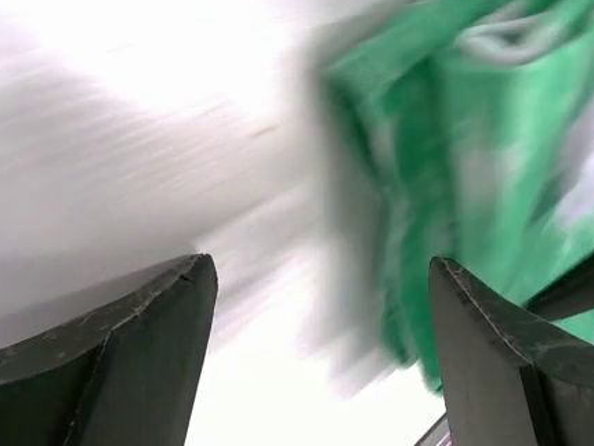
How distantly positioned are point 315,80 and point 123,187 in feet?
0.203

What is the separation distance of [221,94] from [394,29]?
0.186 ft

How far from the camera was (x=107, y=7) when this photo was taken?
0.107 meters

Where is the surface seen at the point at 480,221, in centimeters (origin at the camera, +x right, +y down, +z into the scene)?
(6.3, -0.1, 18.3)

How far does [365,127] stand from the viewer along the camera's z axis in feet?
0.546

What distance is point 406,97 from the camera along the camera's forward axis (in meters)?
0.163

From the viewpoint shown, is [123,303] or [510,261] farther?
[510,261]

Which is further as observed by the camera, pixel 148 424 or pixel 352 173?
pixel 352 173

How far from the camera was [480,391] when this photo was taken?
0.306 feet

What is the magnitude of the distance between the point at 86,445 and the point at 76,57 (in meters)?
0.071

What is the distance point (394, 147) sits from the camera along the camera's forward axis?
0.169 m

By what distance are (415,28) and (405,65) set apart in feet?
0.039

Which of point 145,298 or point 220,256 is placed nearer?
point 145,298

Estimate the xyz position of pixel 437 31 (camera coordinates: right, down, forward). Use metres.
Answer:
(0.043, -0.058, 0.160)

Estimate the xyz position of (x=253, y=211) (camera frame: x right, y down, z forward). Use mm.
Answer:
(-12, -3, 160)

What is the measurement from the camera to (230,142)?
14.3 centimetres

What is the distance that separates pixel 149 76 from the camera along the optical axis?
12.0 centimetres

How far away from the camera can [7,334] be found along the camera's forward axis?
124mm

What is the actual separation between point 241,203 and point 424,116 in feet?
0.208

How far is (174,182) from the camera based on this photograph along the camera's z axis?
13.7 centimetres

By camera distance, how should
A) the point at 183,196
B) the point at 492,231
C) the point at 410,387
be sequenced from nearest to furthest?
the point at 183,196 → the point at 492,231 → the point at 410,387

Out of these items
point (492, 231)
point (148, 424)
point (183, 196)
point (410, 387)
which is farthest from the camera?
point (410, 387)

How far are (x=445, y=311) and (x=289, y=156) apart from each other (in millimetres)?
66
